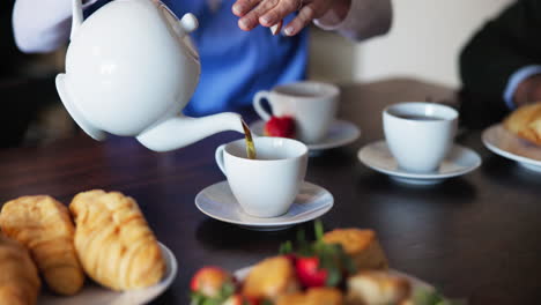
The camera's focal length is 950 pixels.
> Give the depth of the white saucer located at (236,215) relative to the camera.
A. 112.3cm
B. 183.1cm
A.
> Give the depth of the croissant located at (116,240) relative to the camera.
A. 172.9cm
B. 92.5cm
B.
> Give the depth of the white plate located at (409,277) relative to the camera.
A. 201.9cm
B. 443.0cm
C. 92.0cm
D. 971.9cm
C.
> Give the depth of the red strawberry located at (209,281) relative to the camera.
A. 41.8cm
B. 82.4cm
B.
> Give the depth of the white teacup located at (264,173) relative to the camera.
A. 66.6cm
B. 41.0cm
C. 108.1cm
C.
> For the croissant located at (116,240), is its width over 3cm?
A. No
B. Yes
B.
